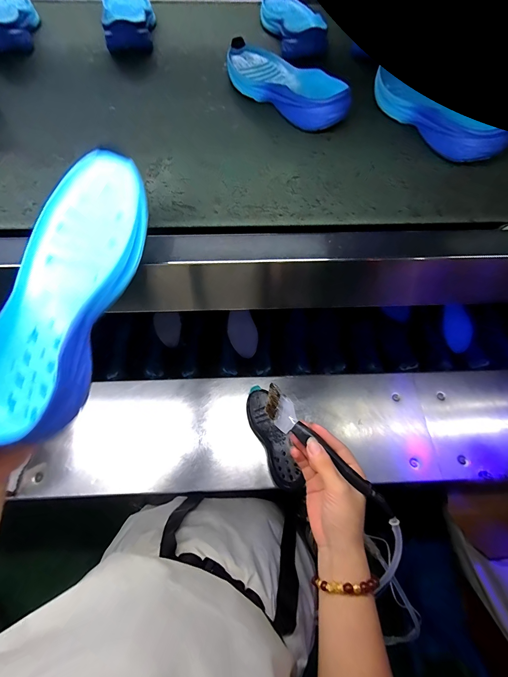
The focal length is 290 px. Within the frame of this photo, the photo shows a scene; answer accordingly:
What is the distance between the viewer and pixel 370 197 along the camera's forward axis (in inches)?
14.40

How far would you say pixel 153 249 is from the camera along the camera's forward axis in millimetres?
303

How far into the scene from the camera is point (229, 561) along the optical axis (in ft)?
1.182

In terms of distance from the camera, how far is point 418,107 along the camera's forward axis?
42.4cm

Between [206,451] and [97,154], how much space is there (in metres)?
0.544

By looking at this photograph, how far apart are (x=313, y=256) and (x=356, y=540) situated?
0.289m

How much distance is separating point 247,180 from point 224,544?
487mm

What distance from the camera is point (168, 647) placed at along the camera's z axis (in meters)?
0.192

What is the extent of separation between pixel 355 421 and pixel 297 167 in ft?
1.722

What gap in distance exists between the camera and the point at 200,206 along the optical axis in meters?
0.350

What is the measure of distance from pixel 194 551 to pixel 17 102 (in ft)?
2.361

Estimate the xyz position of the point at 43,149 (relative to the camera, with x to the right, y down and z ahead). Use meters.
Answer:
(-0.298, -0.268, 0.406)

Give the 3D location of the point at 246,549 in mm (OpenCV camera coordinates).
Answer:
(-10, 287, 388)

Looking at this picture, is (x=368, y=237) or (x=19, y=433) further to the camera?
(x=368, y=237)

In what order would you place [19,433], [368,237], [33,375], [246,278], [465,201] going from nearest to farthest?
[19,433] → [33,375] → [368,237] → [465,201] → [246,278]

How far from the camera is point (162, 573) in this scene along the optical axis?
0.268 meters

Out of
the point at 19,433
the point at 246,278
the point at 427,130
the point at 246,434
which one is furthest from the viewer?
the point at 246,434

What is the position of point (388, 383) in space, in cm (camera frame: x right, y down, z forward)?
(32.6, 10.8, 69.3)

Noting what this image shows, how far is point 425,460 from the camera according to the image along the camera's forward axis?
620 mm

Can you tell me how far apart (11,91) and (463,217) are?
0.712m

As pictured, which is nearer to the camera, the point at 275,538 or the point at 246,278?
the point at 275,538

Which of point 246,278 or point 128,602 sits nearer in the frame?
point 128,602

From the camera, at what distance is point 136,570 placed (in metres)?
0.267
